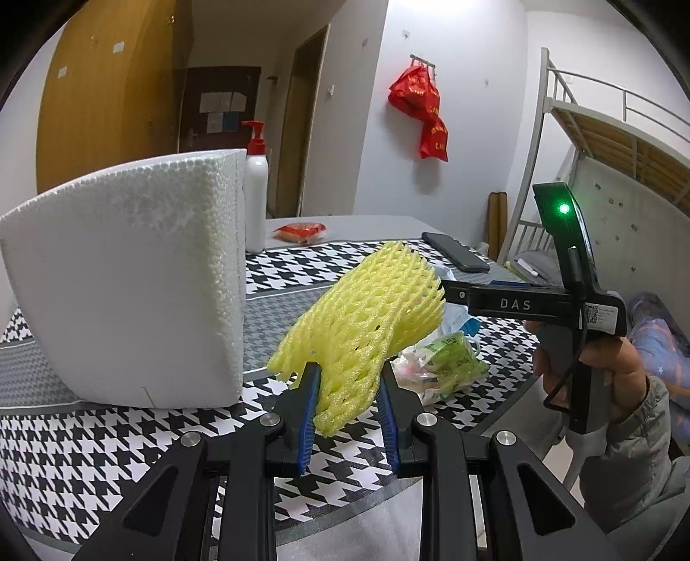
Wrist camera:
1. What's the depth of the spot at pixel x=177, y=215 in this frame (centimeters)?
roughly 9.7 cm
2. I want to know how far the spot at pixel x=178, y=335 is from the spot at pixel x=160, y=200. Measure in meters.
roughly 0.075 m
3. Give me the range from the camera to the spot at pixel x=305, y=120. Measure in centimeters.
roughly 225.8 cm
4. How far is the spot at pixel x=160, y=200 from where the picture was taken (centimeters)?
roughly 9.1 cm
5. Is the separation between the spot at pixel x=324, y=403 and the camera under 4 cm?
no
